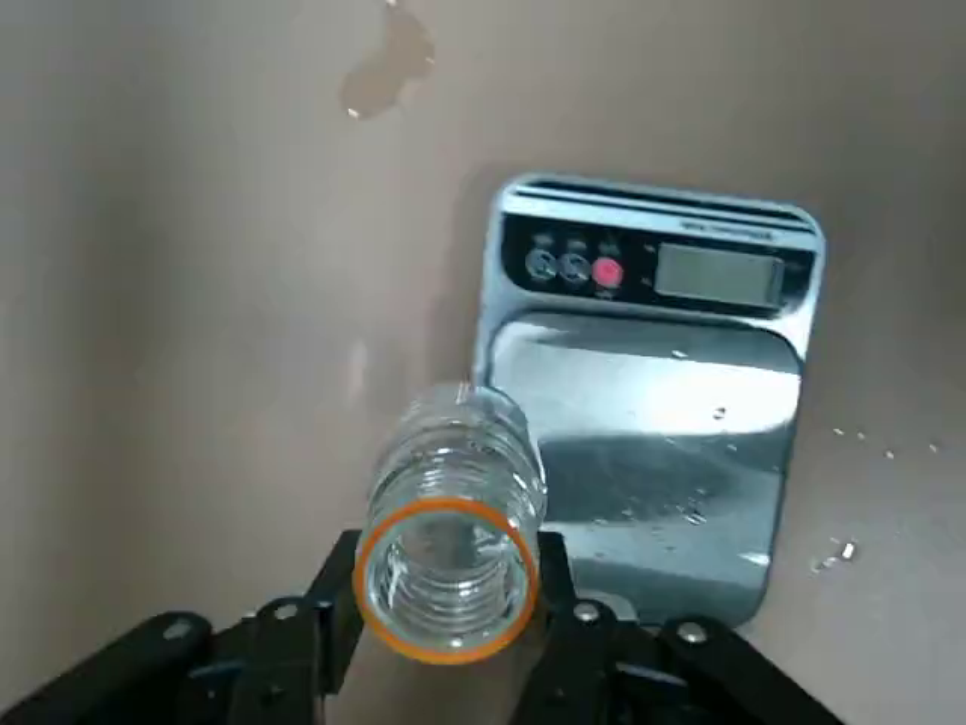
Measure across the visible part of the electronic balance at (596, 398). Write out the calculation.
Real span: about 14.7 cm
Edges: (480, 383), (795, 424)
Apparent span = sqrt((795 - 480)^2 + (424 - 383)^2) = 318 px
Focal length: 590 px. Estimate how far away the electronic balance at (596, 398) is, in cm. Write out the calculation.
Distance from the camera = focal length * real span / apparent span = 590 * 14.7 / 318 = 27.3 cm
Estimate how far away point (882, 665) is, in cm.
31.2
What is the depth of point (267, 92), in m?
0.264
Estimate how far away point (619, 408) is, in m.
0.270
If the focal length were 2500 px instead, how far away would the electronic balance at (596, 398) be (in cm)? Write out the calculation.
Distance from the camera = focal length * real span / apparent span = 2500 * 14.7 / 318 = 115.6 cm
